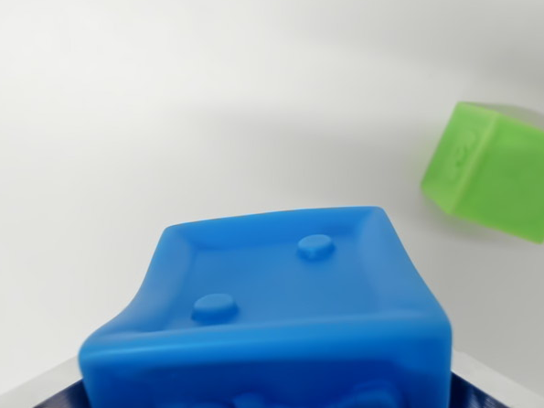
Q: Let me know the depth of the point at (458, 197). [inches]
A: Along the camera's viewing axis, the point at (458, 197) is 9.2 in out.
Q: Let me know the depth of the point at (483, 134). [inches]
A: Along the camera's viewing axis, the point at (483, 134) is 9.0 in out.
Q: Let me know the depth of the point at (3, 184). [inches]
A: Along the camera's viewing axis, the point at (3, 184) is 11.5 in out.
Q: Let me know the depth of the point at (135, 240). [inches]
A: Along the camera's viewing axis, the point at (135, 240) is 11.8 in out.
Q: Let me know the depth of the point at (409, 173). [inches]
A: Along the camera's viewing axis, the point at (409, 173) is 11.1 in out.
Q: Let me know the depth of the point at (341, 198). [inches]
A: Along the camera's viewing axis, the point at (341, 198) is 11.3 in out.
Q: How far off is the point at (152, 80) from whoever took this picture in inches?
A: The image puts the point at (152, 80) at a depth of 10.7 in.
